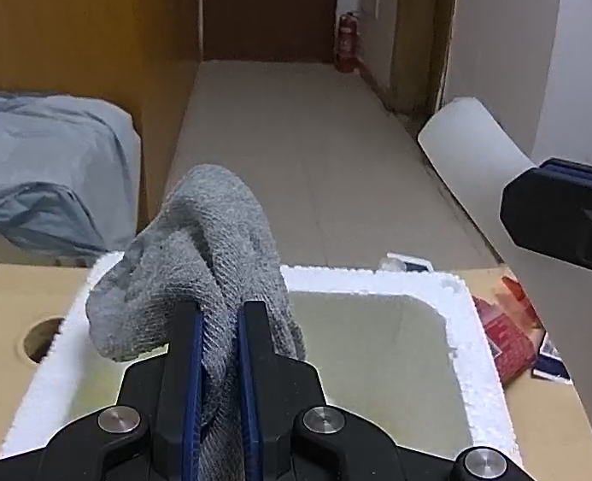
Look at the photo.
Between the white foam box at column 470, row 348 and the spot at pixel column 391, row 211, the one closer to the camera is the white foam box at column 470, row 348.
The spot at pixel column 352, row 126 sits two hundred eighty-eight centimetres from the camera.
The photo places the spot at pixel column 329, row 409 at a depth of nine centimetres.
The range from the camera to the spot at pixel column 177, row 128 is two hundred forty-five centimetres.
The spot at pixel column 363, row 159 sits two hundred fifty-three centimetres from the camera.
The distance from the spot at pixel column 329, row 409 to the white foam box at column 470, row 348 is fourteen centimetres.
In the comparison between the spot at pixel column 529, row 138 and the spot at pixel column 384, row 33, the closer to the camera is the spot at pixel column 529, row 138.
